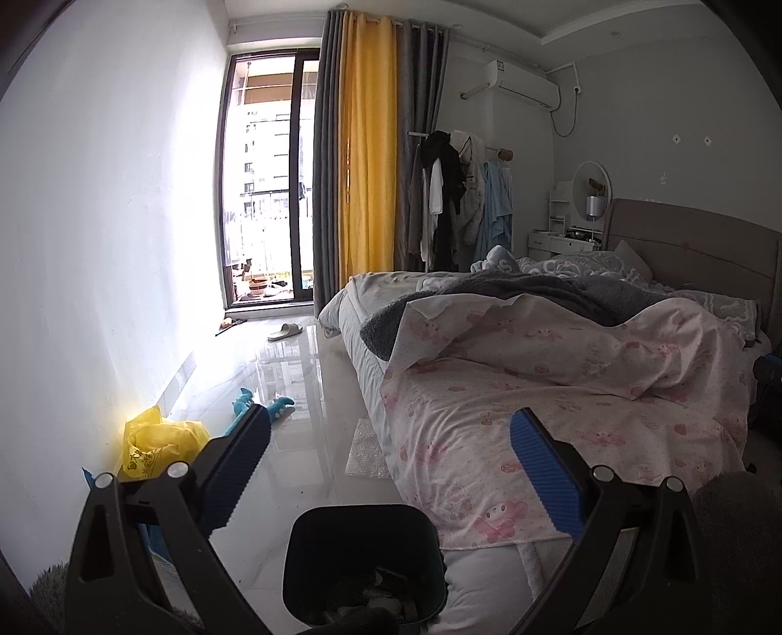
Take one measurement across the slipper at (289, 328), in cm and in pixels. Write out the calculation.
True size ~ 23.0 cm
Edge pixels: (268, 336), (301, 325)
Apparent size = sqrt((301 - 268)**2 + (336 - 325)**2) = 35 px
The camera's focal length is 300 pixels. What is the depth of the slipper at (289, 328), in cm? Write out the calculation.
Depth = focal length * true size / apparent size = 300 * 23.0 / 35 = 197.1 cm
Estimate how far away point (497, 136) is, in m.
2.18
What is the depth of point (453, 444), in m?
0.40
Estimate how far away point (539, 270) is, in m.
1.15
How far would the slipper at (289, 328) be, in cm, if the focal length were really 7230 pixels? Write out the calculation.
Depth = focal length * true size / apparent size = 7230 * 23.0 / 35 = 4751.1 cm
